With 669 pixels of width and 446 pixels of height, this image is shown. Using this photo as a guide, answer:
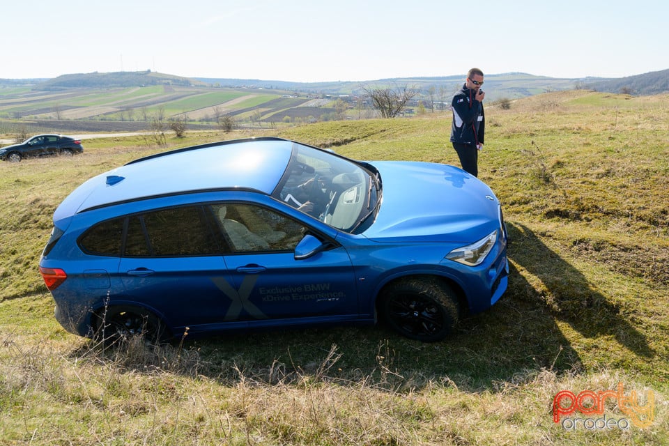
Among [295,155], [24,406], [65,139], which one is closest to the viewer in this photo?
[24,406]

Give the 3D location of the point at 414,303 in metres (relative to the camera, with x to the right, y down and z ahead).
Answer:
(0.74, 0.75, 3.74)

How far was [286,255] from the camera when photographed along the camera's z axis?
3664 mm

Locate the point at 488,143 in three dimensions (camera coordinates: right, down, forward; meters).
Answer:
(4.04, -2.09, 10.54)

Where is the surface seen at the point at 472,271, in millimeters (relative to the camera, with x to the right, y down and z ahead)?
(1218, 426, 3545)

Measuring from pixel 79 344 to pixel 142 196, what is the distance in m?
2.00

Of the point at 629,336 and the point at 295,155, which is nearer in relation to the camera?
the point at 629,336

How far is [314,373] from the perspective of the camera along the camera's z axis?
12.1 feet

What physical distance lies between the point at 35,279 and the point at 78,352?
362 centimetres

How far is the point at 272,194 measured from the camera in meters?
3.76

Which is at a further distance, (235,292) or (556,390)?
(235,292)

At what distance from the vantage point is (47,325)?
538 centimetres

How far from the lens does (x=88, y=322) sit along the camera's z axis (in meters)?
4.11

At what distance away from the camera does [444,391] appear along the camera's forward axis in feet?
10.6

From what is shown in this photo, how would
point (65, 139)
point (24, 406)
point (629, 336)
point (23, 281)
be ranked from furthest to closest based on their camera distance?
point (65, 139) → point (23, 281) → point (629, 336) → point (24, 406)

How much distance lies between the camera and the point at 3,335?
4797mm

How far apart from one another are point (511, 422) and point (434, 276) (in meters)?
1.29

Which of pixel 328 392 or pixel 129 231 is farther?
pixel 129 231

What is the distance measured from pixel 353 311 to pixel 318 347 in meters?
0.65

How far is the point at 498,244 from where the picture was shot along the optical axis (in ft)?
12.6

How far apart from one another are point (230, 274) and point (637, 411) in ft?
10.6

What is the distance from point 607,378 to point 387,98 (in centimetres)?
5564

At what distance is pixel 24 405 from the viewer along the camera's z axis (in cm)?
281
